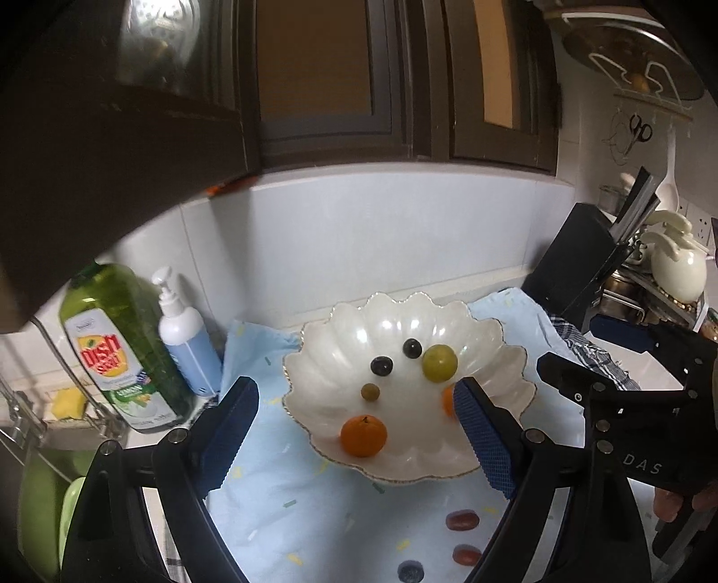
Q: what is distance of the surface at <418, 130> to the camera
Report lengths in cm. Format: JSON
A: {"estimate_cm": 40.9}
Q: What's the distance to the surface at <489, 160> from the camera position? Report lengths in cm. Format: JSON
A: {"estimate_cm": 43.8}
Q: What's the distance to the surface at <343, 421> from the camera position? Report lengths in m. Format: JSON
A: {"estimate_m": 0.297}
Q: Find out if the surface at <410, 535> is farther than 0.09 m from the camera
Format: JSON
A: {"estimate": true}
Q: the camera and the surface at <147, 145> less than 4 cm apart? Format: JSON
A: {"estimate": false}
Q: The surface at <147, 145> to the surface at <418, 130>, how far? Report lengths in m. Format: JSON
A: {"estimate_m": 0.449}
